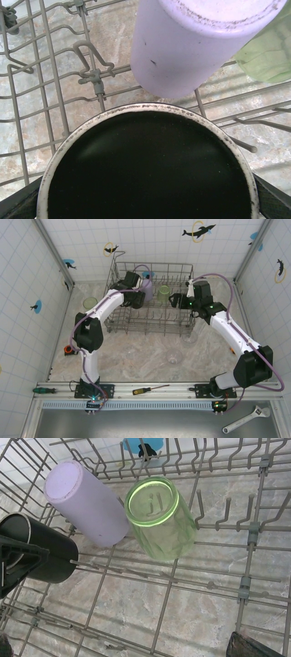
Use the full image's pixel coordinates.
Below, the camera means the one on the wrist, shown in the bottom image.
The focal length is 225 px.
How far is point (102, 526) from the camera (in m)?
0.324
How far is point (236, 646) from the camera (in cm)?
8.6
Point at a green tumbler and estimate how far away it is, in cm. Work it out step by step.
Pixel: (160, 517)
Edge pixels: (133, 531), (187, 506)
Span in the image = √((187 − 133)² + (531 − 506)²) = 60 px
Physical span ≈ 6.9 cm
Depth = focal length × physical span ÷ span in the image = 225 × 6.9 ÷ 60 = 25.9 cm
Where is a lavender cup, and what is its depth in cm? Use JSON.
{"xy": [86, 502], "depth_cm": 27.8}
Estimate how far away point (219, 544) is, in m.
0.329
